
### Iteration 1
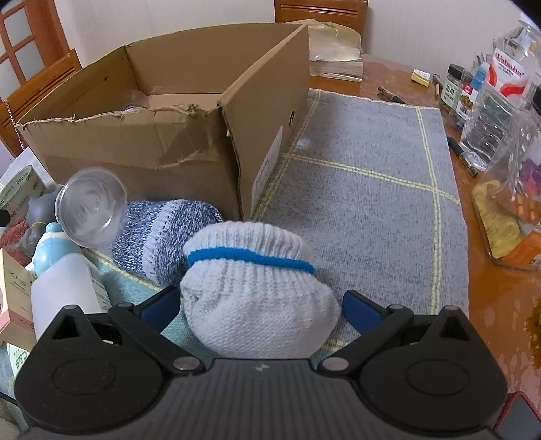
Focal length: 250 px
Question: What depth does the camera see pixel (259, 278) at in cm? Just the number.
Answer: 10.5

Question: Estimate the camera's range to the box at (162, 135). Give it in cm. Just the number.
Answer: 11.2


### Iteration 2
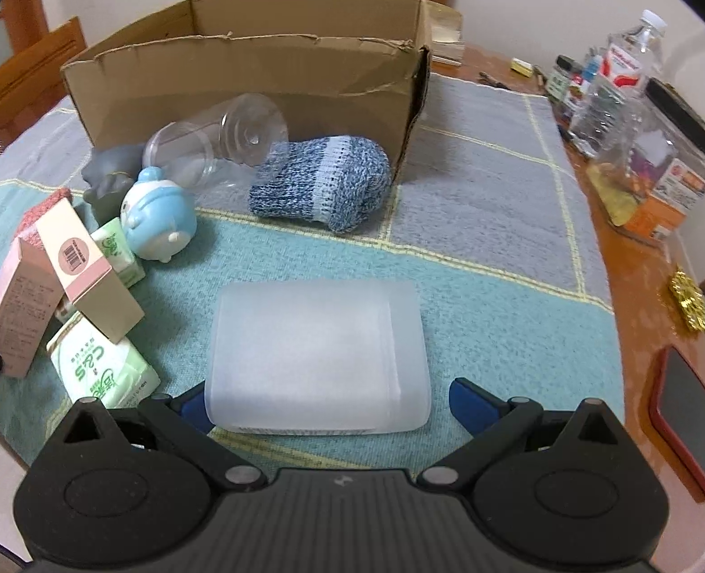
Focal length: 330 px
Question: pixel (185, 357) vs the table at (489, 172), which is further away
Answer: table at (489, 172)

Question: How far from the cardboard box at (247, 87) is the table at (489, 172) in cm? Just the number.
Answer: 19.6

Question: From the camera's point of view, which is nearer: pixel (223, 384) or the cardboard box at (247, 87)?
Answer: pixel (223, 384)

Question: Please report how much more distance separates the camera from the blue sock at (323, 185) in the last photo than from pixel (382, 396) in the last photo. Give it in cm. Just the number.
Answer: 6.2

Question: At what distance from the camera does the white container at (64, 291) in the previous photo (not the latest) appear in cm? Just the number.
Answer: 12.2

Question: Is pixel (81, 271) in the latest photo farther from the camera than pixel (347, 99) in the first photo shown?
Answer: no

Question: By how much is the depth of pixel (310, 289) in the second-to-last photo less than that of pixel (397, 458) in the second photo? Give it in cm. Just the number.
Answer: 2.6

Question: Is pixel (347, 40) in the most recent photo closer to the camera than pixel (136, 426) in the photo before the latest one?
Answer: no

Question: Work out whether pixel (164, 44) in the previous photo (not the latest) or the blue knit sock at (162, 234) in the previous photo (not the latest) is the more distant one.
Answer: pixel (164, 44) in the previous photo (not the latest)

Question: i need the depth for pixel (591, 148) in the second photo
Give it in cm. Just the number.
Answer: 30.5

